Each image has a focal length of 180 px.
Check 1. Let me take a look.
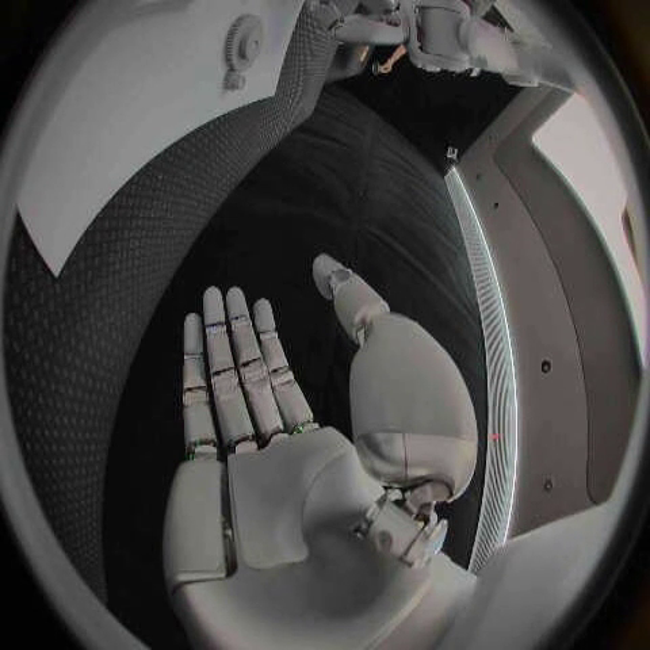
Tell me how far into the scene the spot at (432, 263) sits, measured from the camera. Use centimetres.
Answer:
About 112.3 cm.
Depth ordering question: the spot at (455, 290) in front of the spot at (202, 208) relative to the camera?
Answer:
No.
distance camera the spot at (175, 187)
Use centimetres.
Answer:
About 14.3 cm.
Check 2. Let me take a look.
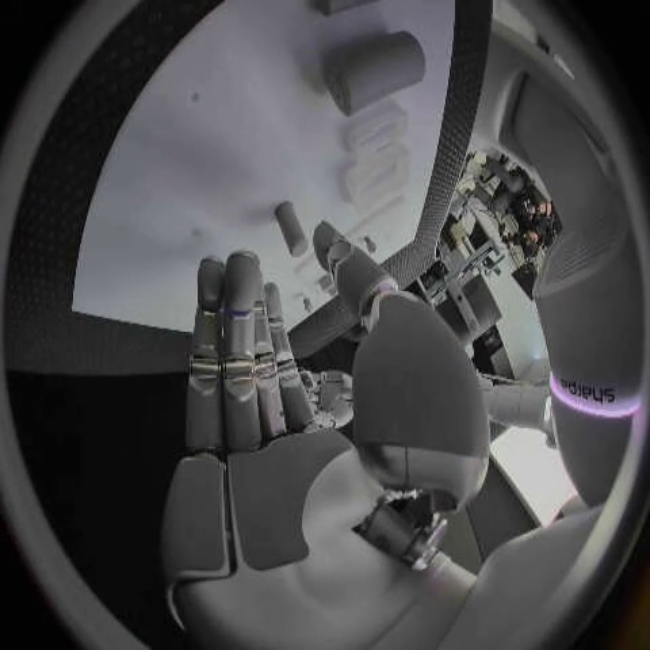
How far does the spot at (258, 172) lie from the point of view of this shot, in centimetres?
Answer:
About 11.3 cm.
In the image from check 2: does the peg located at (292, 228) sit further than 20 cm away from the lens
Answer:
No.
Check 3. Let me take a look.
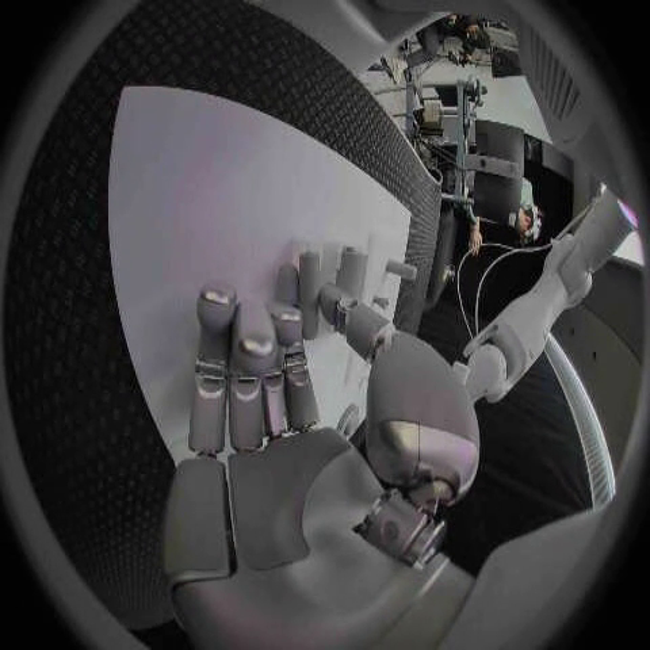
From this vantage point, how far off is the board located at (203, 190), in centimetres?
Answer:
About 7.8 cm.
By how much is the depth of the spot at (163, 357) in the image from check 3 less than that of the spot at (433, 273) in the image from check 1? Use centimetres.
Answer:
102.3 cm.
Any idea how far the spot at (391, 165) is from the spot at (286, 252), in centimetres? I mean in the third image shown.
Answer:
About 20.6 cm.
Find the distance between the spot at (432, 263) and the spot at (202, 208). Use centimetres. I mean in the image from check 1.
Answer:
About 133.1 cm.
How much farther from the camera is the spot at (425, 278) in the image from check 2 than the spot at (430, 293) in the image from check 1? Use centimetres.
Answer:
44.0 cm.
